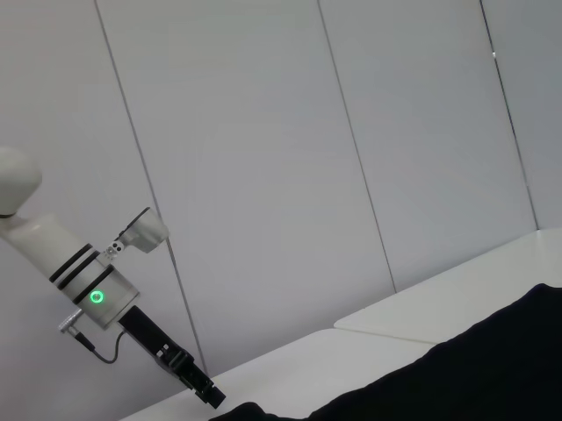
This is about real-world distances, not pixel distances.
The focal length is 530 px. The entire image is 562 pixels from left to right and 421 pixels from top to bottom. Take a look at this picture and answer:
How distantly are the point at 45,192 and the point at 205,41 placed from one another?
1.181 ft

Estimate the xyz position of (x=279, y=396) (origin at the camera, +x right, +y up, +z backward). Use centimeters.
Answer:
(-0.8, -22.3, -64.7)

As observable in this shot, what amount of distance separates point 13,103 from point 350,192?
0.57 meters

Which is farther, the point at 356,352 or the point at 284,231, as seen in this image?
the point at 284,231

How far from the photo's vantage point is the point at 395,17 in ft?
3.49

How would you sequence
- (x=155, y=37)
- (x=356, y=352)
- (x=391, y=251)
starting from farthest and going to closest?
(x=391, y=251), (x=155, y=37), (x=356, y=352)

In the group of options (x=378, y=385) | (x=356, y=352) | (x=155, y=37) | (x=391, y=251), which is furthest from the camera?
(x=391, y=251)

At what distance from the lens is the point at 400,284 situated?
1.03m

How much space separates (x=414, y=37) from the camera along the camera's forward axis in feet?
3.53

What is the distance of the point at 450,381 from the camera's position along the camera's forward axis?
0.54 meters

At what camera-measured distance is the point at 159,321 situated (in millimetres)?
826

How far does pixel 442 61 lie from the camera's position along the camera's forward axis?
1100 mm

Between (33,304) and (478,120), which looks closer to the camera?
(33,304)

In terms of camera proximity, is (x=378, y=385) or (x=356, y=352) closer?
(x=378, y=385)

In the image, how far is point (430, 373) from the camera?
573 mm

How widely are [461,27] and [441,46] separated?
6.8 centimetres

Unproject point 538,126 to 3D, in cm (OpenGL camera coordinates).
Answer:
(51.9, 17.6, -110.3)

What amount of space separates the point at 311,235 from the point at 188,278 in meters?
0.24

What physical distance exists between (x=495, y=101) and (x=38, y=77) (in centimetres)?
88.7

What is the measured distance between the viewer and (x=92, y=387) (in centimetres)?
77.4

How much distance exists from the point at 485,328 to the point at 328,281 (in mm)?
347

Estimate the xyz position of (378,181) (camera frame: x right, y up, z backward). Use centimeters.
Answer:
(18.0, 5.9, -102.8)

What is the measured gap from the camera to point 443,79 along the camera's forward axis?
1099 mm
